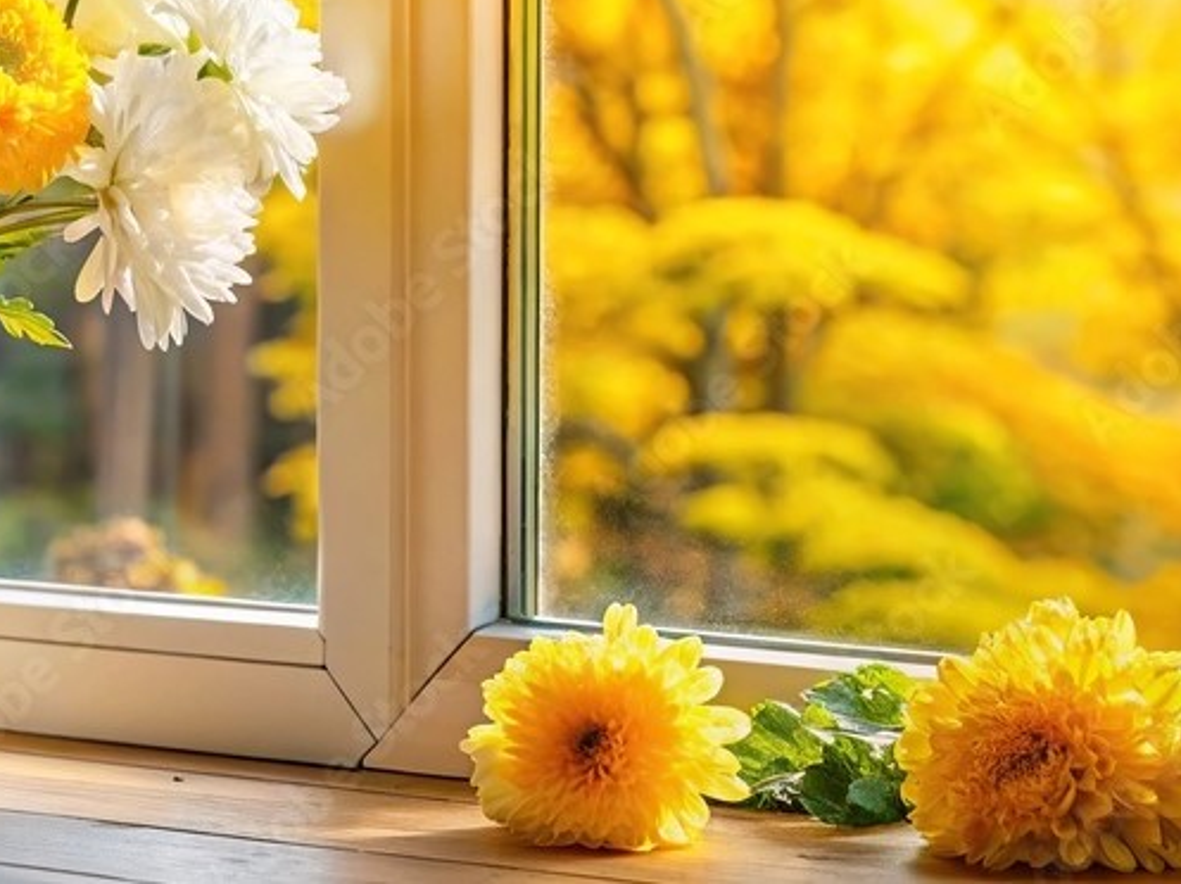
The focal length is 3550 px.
Along the camera's viewing axis, the spot at pixel column 447, row 531 is 1.29 m out.
Relative to the camera, the yellow chrysanthemum at pixel column 607, row 740 sits at a depth of 1.15 m.
The spot at pixel column 1103, row 188 has a depth from the camera of 1.28 m.
